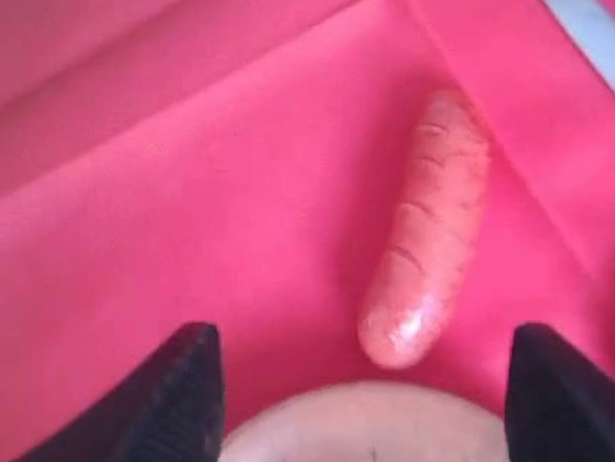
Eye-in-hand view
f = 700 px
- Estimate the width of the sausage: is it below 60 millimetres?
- yep
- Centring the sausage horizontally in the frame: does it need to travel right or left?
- left
